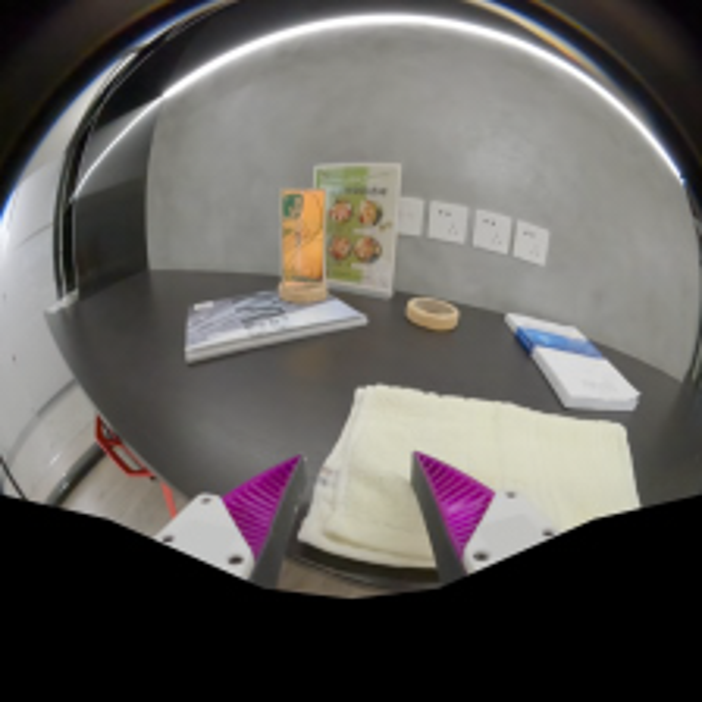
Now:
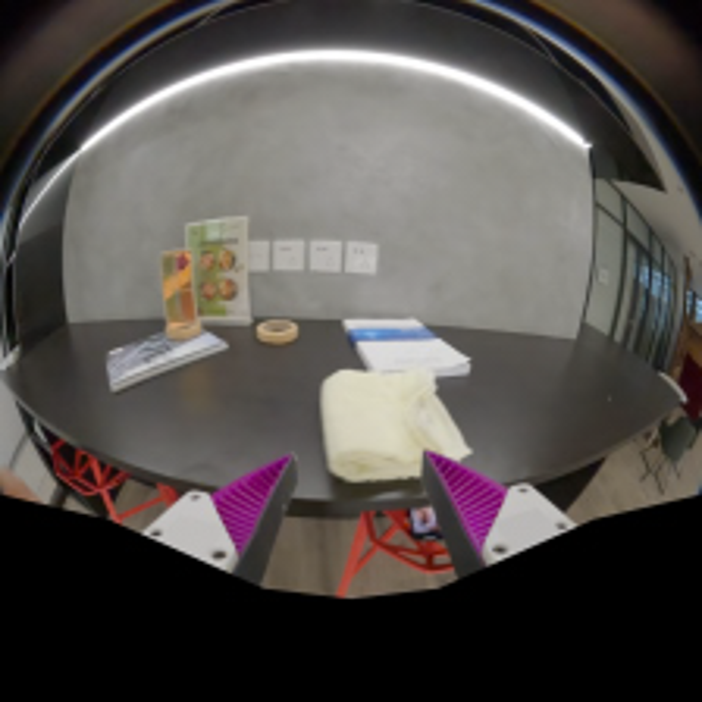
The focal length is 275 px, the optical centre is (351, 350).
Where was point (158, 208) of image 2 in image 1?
[276, 148]
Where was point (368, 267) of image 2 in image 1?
[537, 256]
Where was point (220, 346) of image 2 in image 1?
[356, 319]
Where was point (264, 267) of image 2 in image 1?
[416, 231]
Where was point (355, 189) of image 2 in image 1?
[526, 162]
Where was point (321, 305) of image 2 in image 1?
[478, 290]
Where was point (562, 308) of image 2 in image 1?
[680, 347]
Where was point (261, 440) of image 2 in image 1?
hidden
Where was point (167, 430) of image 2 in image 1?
[271, 447]
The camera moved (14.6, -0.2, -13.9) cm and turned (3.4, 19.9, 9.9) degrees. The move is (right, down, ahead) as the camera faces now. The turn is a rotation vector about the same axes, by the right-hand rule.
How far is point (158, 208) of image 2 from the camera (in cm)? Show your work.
Match in image 1: (276, 148)
Lens distortion: too large to triangulate
Depth ≈ 62.6 cm
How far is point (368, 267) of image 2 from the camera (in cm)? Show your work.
Match in image 1: (537, 256)
Lens distortion: too large to triangulate
Depth ≈ 76.1 cm
